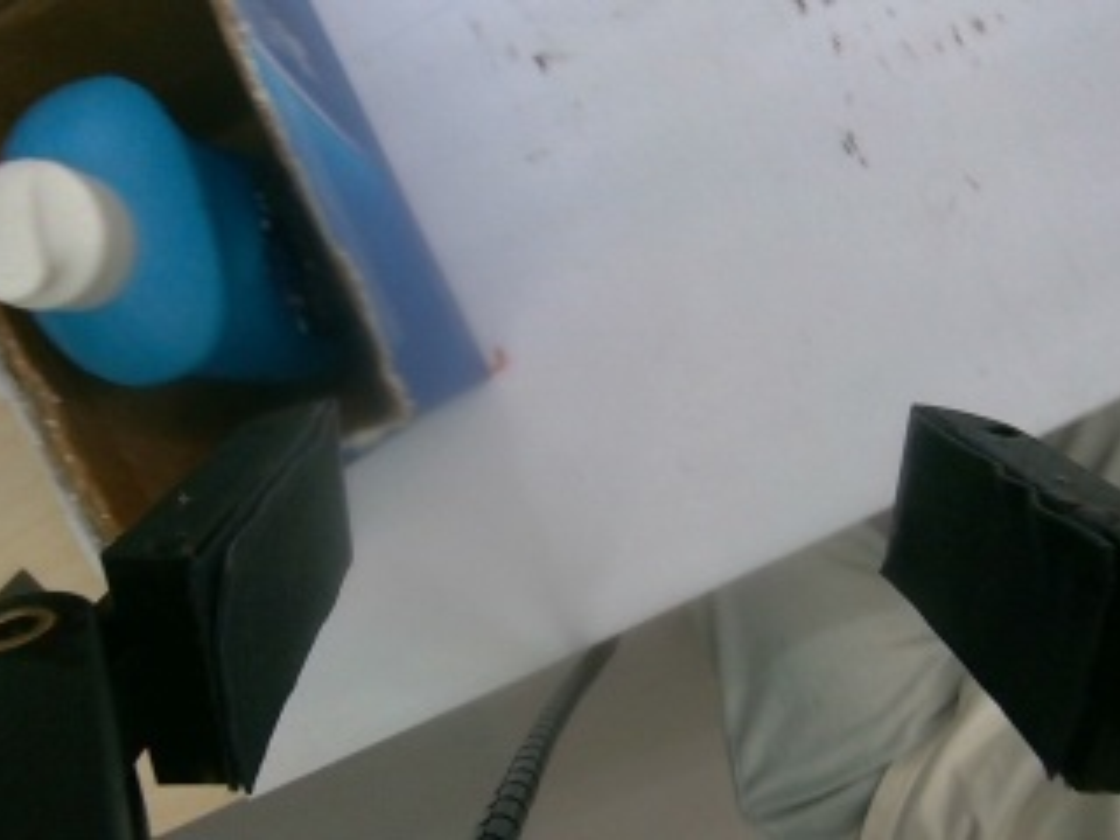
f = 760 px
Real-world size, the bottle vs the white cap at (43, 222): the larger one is the bottle.
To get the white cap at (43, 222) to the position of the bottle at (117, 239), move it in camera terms 0.9 cm right, 0.1 cm down and 1.2 cm forward.
